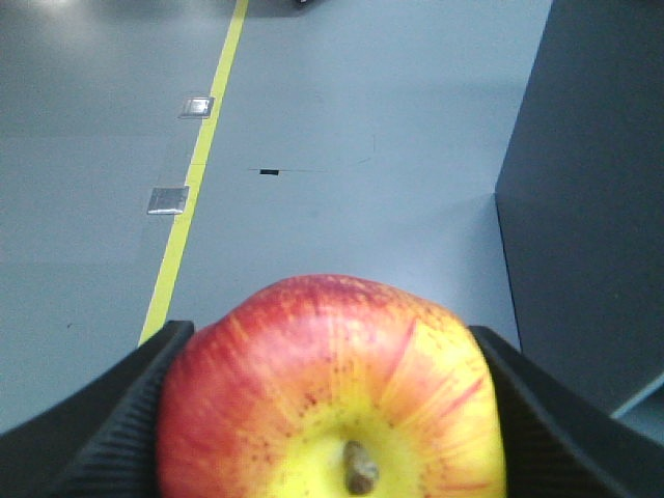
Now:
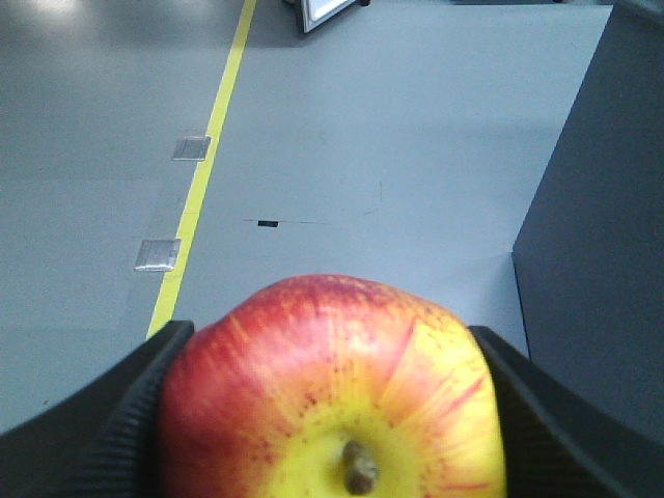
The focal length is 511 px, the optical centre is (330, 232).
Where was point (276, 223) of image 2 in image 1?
[277, 172]
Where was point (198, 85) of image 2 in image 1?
[201, 52]
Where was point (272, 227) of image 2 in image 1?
[273, 175]
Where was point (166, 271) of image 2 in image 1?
[176, 214]
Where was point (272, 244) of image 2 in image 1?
[274, 190]
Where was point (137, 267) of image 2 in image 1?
[149, 211]
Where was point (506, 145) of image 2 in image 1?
[490, 101]
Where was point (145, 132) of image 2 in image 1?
[152, 94]
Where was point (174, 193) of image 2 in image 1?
[181, 147]
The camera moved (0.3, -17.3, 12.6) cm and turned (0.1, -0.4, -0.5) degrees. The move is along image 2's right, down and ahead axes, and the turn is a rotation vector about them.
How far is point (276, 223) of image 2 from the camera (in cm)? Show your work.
Match in image 1: (277, 172)
Lens distortion: small
Corrected for the turn = (277, 172) rotated by (-0.1, 0.4, 0.5) degrees = (281, 173)
Parallax in y = 173 - 223 = -50 px
Pixels from centre = 173 - 232 = -59 px
Depth = (focal length * move down - pixels from centre * move ahead) / parallax = (511 * (-17.3) - (-59) * 12.6) / (-50) = (-8840.3 - (-743.4)) / (-50) = -8096.9 / (-50) = 161.9 cm
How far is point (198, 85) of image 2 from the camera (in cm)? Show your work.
Match in image 1: (201, 52)
Lens distortion: small
Corrected for the turn = (201, 52) rotated by (-0.1, 0.4, 0.5) degrees = (206, 52)
Parallax in y = 52 - 85 = -33 px
Pixels from centre = 52 - 232 = -180 px
Depth = (focal length * move down - pixels from centre * move ahead) / parallax = (511 * (-17.3) - (-180) * 12.6) / (-33) = (-8840.3 - (-2268)) / (-33) = -6572.3 / (-33) = 199.2 cm
